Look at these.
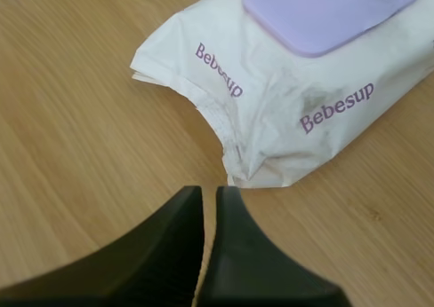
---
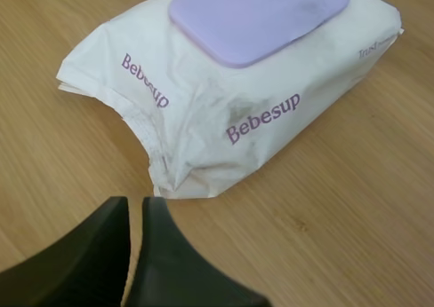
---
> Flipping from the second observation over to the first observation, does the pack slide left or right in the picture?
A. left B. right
B
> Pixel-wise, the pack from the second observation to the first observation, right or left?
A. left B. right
B
